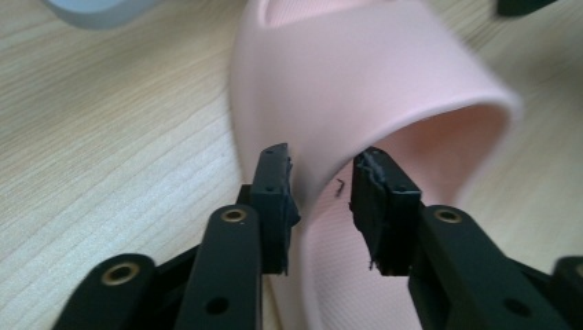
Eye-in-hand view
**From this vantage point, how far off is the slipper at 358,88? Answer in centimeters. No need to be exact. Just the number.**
11

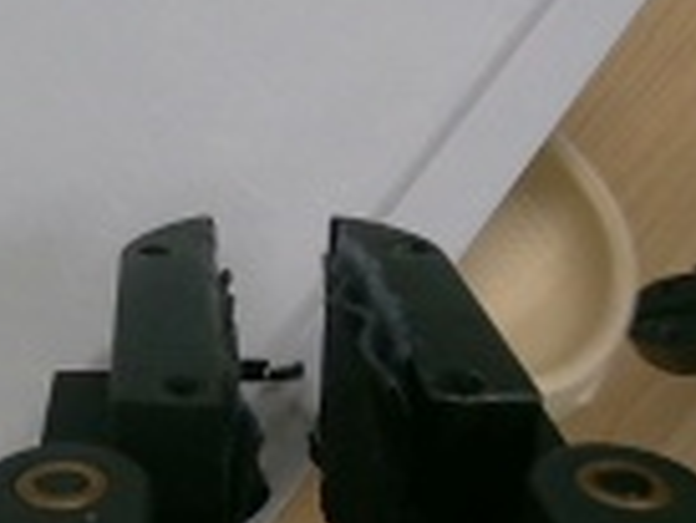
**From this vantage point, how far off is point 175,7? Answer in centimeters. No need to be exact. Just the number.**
13

